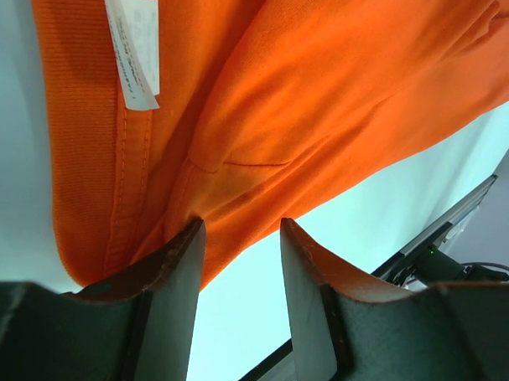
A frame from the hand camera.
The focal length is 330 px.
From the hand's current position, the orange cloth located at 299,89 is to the right.
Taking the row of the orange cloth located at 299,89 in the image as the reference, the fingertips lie below it.
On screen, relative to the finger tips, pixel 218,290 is lower.
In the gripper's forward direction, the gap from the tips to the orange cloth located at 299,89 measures 39 mm.
